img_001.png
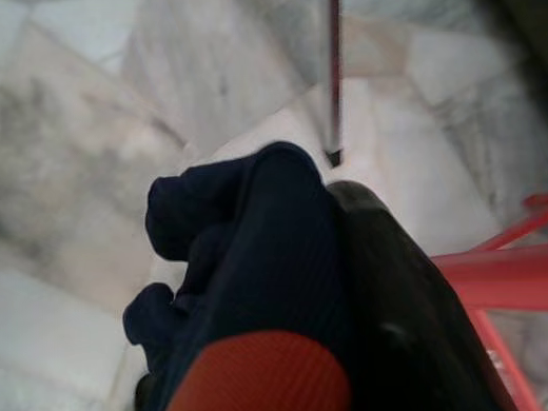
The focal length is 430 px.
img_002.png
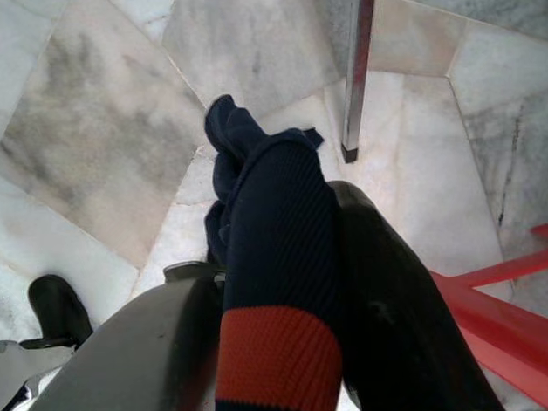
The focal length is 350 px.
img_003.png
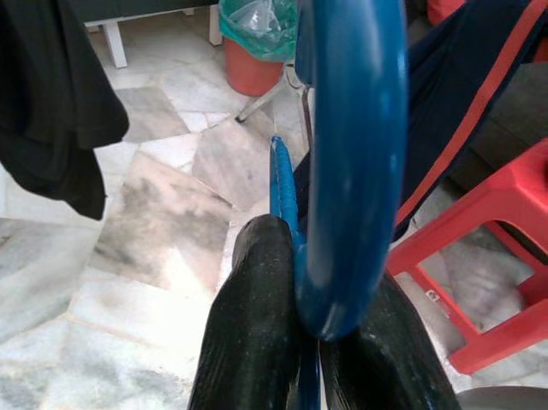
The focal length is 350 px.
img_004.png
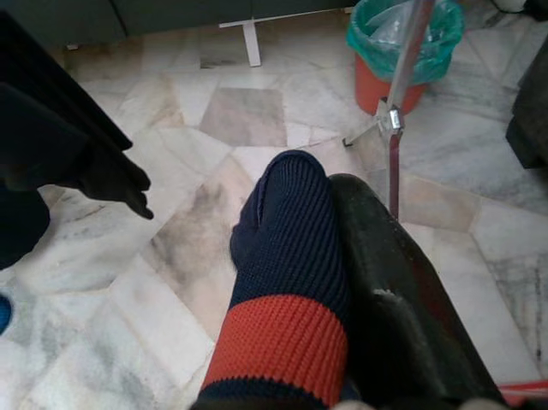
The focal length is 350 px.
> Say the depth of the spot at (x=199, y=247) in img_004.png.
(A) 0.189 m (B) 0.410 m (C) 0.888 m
C
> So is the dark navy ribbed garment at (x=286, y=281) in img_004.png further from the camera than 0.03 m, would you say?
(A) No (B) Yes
B
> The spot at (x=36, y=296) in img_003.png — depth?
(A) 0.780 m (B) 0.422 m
A
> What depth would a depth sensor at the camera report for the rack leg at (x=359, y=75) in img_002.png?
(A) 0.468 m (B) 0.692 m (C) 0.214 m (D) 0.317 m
A
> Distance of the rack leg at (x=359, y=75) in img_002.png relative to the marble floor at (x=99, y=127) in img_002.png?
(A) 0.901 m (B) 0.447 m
B
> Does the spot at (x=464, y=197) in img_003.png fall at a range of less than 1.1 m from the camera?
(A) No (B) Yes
B
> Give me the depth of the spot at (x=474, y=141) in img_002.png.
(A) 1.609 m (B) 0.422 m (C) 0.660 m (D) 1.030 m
C
